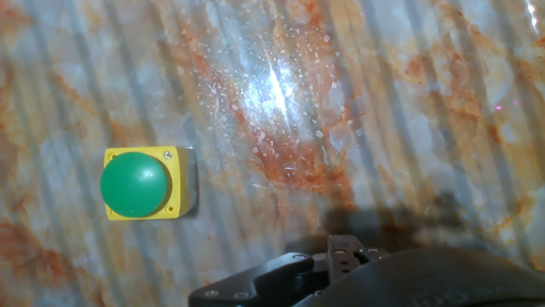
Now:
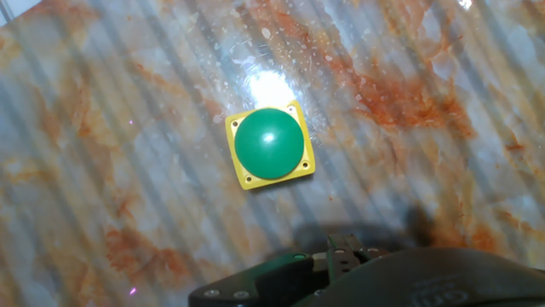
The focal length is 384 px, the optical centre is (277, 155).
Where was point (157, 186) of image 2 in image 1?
[53, 191]
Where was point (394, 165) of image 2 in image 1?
[275, 220]
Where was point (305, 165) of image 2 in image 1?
[170, 209]
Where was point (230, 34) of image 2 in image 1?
[147, 65]
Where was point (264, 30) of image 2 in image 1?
[179, 68]
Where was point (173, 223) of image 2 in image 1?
[60, 229]
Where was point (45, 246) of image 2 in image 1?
out of view
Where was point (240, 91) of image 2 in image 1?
[146, 120]
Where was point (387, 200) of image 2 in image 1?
[260, 251]
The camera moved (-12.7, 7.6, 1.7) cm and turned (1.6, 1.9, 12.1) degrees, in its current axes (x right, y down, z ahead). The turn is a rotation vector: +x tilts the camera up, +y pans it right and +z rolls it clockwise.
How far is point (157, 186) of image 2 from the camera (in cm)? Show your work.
Match in image 1: (53, 191)
Lens distortion: small
With the camera's turn undone = (53, 191) rotated by (-1.6, -1.9, -12.1) degrees = (49, 251)
Disparity in x = 49 - 157 = -108 px
Pixels from centre = 49 - 277 = -228 px
Depth = (focal length × move right - pixels from centre × move ahead) / disparity = (384 × (-12.7) - (-228) × 1.7) / (-108) = (-4876.8 - (-387.6)) / (-108) = -4489.2 / (-108) = 41.6 cm
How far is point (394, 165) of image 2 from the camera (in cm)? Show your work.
Match in image 1: (275, 220)
Lens distortion: small
With the camera's turn undone = (275, 220) rotated by (-1.6, -1.9, -12.1) degrees = (277, 231)
Disparity in x = 277 - 394 = -117 px
Pixels from centre = 277 - 277 = 0 px
Depth = (focal length × move right - pixels from centre × move ahead) / disparity = (384 × (-12.7) - 0 × 1.7) / (-117) = (-4876.8 - 0) / (-117) = -4876.8 / (-117) = 41.7 cm
